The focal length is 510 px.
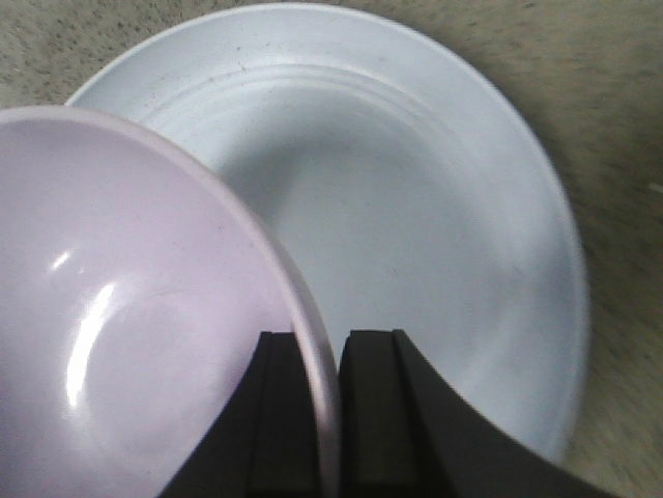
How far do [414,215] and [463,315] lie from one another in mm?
43

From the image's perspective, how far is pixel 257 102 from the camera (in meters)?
0.212

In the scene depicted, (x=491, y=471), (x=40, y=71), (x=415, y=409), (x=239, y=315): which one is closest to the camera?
(x=491, y=471)

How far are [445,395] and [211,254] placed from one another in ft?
0.258

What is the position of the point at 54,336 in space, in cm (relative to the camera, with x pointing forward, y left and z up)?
(16.1, 8.6, -3.3)

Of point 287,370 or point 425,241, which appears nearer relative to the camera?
point 287,370

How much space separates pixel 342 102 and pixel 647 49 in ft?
0.422

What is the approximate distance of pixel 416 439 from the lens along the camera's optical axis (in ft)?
0.263

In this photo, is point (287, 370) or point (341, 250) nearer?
point (287, 370)

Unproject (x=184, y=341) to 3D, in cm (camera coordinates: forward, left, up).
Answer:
(15.7, 4.5, -3.4)

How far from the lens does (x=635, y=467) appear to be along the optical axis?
7.16 inches

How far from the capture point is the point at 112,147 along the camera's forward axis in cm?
12.1

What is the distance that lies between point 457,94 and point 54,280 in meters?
0.153

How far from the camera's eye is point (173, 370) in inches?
6.20

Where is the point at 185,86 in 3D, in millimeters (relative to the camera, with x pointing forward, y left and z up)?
(212, 59, 60)

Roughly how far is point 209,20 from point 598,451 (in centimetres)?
21.4

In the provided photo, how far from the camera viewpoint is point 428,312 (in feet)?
0.647

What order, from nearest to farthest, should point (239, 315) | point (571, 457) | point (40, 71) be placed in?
point (239, 315)
point (571, 457)
point (40, 71)

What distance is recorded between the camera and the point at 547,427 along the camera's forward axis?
172mm

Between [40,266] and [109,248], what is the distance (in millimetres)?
21

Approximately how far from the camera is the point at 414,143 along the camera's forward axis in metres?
0.208

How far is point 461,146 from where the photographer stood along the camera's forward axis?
0.200 meters

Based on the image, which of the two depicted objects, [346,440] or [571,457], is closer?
[346,440]
